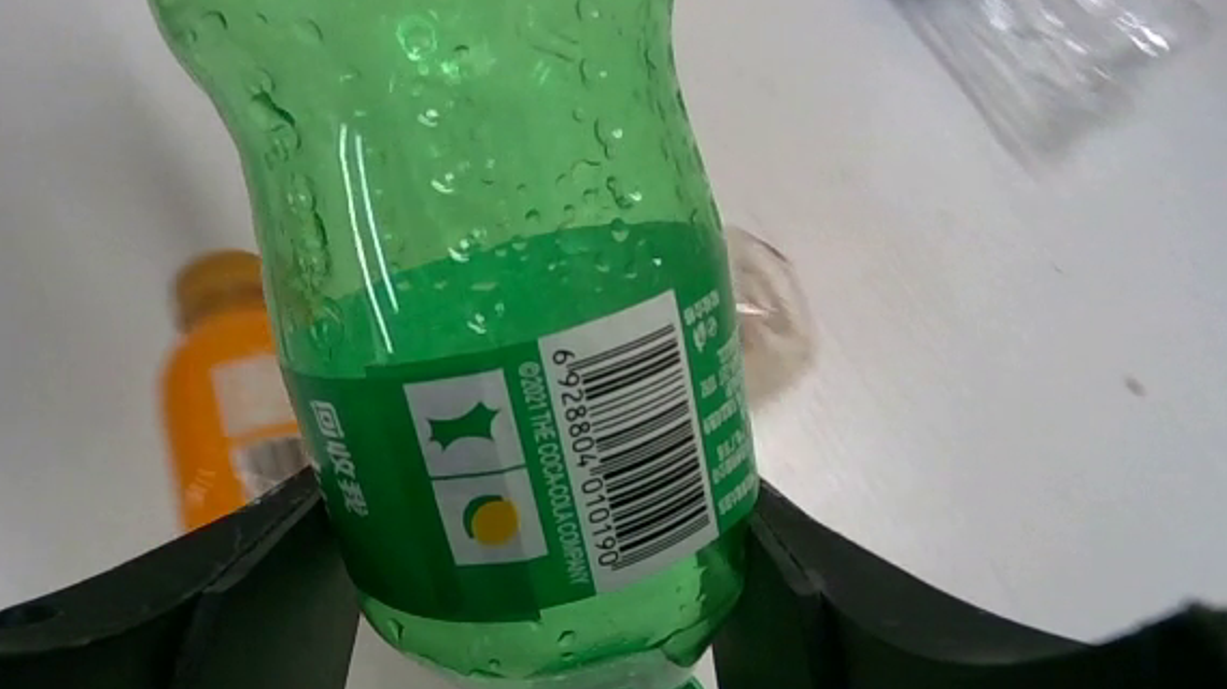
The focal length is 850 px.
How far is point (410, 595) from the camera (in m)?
0.106
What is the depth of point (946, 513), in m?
0.331
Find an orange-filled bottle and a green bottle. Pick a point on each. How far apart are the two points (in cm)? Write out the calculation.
Orange-filled bottle: at (224, 405), depth: about 26.9 cm
Green bottle: at (427, 39), depth: about 9.1 cm
Gap in the image plane: about 10.6 cm
Depth gap = 26.9 - 9.1 = 17.8 cm
Total distance = sqrt(gap in the image plane^2 + depth gap^2) = sqrt(10.6^2 + 17.8^2) = 20.7 cm
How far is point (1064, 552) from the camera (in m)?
0.328
